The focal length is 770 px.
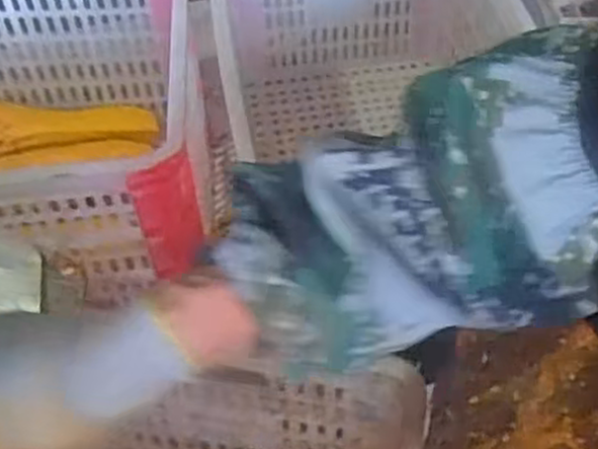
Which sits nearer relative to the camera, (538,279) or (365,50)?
(538,279)

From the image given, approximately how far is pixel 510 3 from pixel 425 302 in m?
0.683

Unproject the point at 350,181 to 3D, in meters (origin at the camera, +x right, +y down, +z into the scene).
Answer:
(0.024, -0.020, 0.357)

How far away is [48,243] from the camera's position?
0.818m

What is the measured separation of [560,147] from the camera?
0.992 ft

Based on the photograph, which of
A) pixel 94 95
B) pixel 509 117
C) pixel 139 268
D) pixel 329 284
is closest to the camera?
pixel 509 117

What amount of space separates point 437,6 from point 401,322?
885mm

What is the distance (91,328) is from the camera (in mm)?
373

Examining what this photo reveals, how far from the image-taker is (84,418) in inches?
13.80

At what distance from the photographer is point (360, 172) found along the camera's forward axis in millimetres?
349

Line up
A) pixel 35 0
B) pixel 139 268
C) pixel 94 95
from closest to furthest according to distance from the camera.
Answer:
1. pixel 139 268
2. pixel 35 0
3. pixel 94 95

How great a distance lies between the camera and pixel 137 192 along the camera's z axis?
76.9cm

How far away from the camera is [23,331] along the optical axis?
380 mm

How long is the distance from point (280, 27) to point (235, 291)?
2.781 ft

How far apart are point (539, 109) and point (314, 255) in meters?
0.118

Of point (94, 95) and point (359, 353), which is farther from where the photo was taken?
point (94, 95)

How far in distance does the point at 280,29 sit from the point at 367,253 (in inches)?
34.18

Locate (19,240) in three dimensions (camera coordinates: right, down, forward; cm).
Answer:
(-26.2, 1.3, 80.6)

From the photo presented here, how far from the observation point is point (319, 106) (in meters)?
1.175

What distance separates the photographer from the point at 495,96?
1.029 feet

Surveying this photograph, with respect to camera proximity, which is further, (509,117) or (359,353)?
(359,353)

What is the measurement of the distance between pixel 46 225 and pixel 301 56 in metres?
0.530

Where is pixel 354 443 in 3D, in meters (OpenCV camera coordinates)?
(0.053, 0.197, 0.719)
